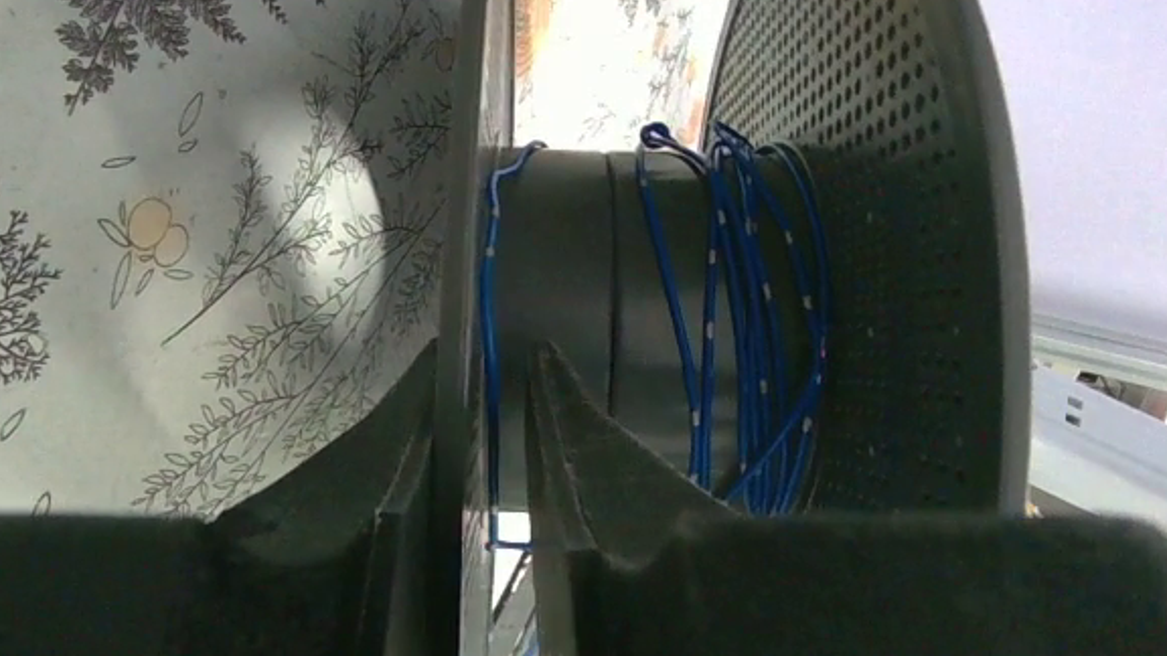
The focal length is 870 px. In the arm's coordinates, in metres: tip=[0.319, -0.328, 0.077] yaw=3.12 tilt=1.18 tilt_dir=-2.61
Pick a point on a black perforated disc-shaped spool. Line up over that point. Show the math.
Black perforated disc-shaped spool: pixel (856, 65)
Where the gripper would land: (491, 347)
Gap right in the image ~ 0.058 m
Gap up in the image ~ 0.043 m
Image right, in the arm's axes = (cos(yaw), sin(yaw)) = (cos(3.12), sin(3.12)) = (-1.000, 0.022)
Image up, in the arm's axes = (-sin(yaw), cos(yaw)) = (-0.022, -1.000)
Move = gap right * image right + gap up * image up = 0.058 * (-1.000, 0.022) + 0.043 * (-0.022, -1.000) = (-0.059, -0.042) m
Target = tip + move = (0.319, -0.328) + (-0.059, -0.042) = (0.260, -0.370) m
Distance to move = sqrt((-0.059)**2 + (-0.042)**2) = 0.072 m
Lined up before moving (within 0.02 m)? 0.072 >= 0.02, so no
